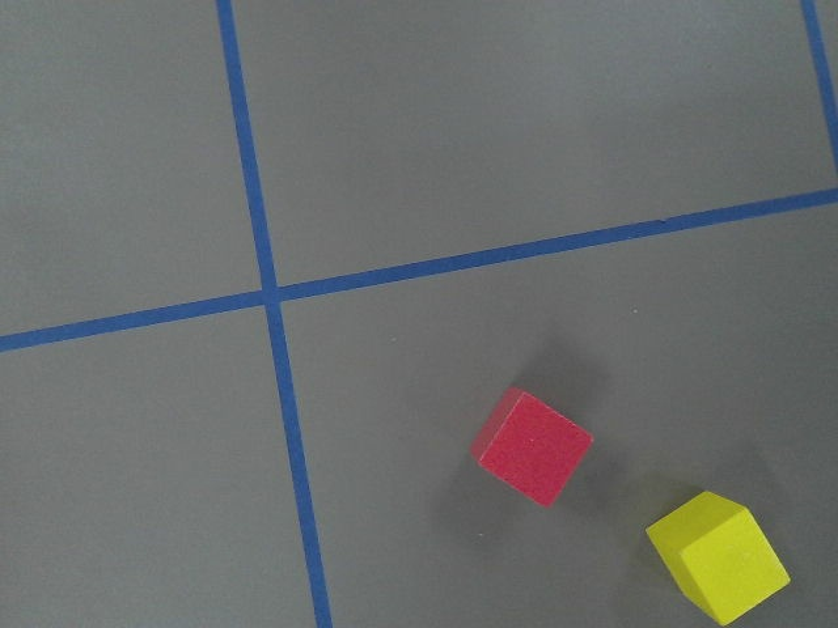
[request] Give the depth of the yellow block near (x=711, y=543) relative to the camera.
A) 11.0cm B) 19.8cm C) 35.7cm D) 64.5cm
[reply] C
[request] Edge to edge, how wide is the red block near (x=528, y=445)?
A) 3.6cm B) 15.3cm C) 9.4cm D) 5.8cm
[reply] D
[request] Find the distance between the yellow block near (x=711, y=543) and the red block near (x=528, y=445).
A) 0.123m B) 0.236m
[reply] A
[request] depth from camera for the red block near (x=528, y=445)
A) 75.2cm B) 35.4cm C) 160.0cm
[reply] B
